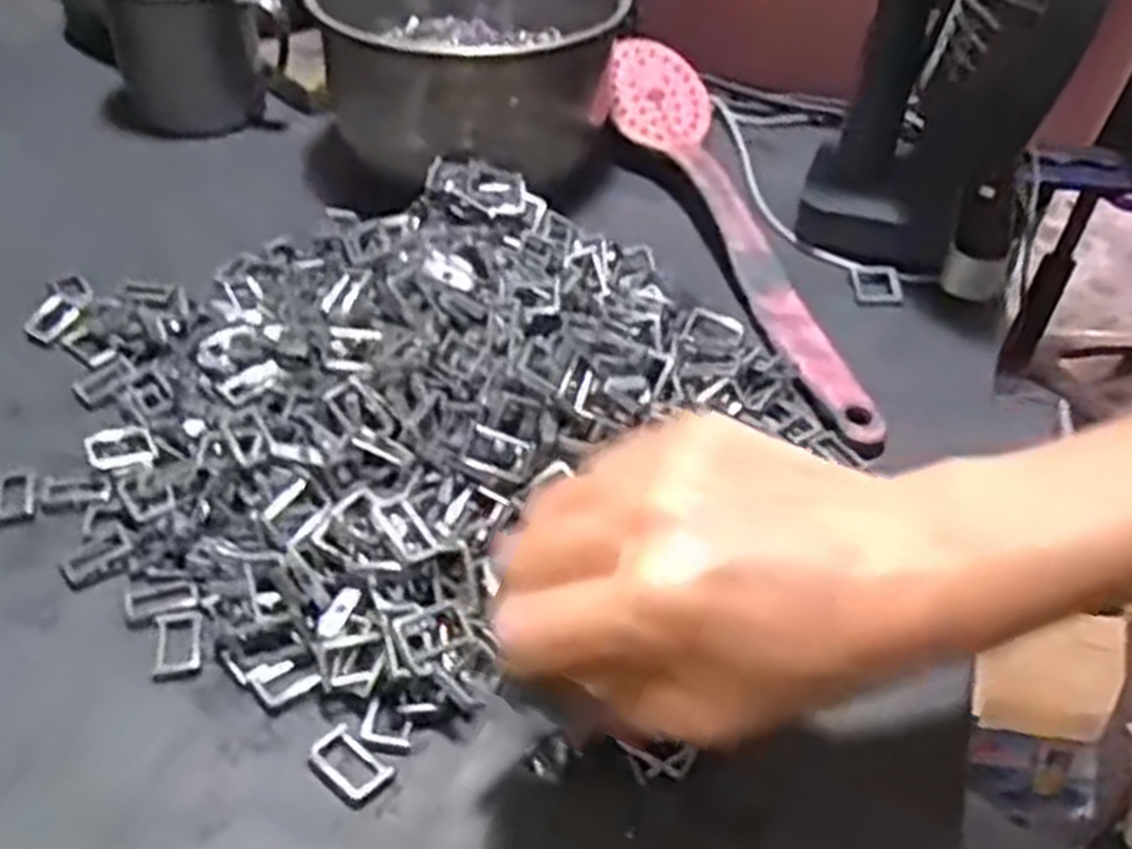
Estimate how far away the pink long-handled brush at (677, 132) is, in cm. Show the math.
Edges: (614, 46), (885, 428)
Real span parallel to the image plane ~ 23.7 cm
Span in pixels = sqrt((885 - 614)**2 + (428 - 46)**2) = 468 px
Focal length ~ 1040 px
Depth = focal length * real span / span in pixels = 1040 * 23.7 / 468 = 52.7 cm
